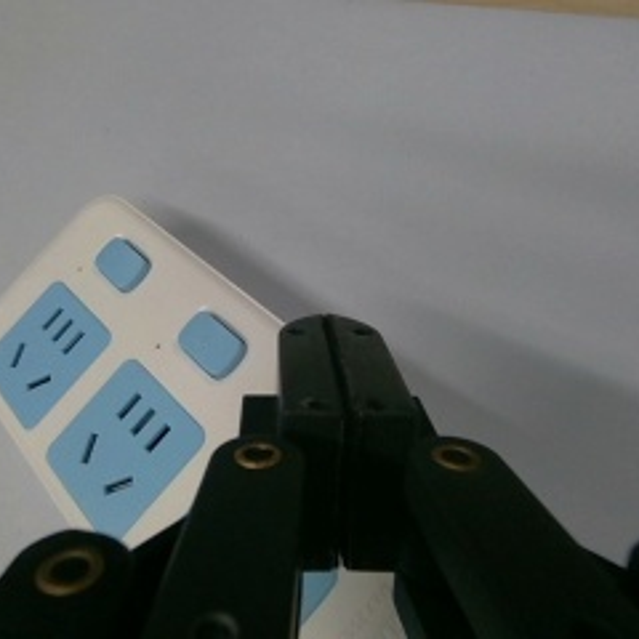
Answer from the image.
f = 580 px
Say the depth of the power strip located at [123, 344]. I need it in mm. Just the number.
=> 153
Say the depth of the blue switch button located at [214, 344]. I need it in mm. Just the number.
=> 142
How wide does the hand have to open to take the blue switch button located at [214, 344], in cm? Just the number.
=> 1.1
